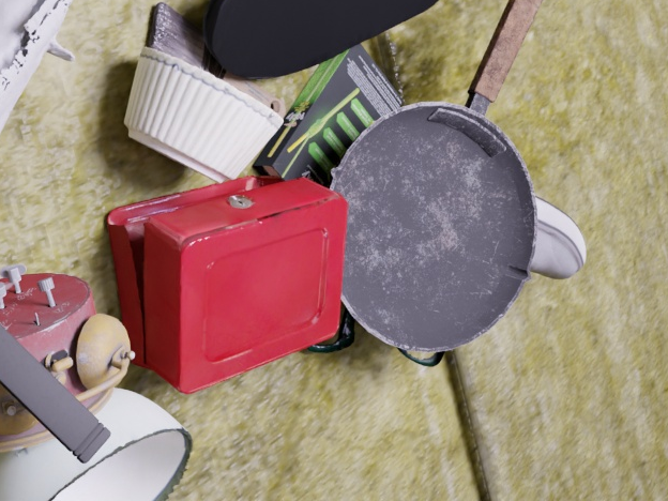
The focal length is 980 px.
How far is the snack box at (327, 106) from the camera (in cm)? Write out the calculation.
Endpoints: (367, 53), (255, 169)
Real size ≈ 13.9 cm
Size in the image = √((367 − 255)² + (169 − 53)²) = 161 px
Distance = focal length × real size ÷ size in the image = 980 × 13.9 ÷ 161 = 84.6 cm
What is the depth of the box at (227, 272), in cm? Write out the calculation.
Endpoints: (114, 269), (343, 269)
Real size ≈ 17.0 cm
Size in the image = 343 − 114 = 229 px
Distance = focal length × real size ÷ size in the image = 980 × 17.0 ÷ 229 = 72.8 cm
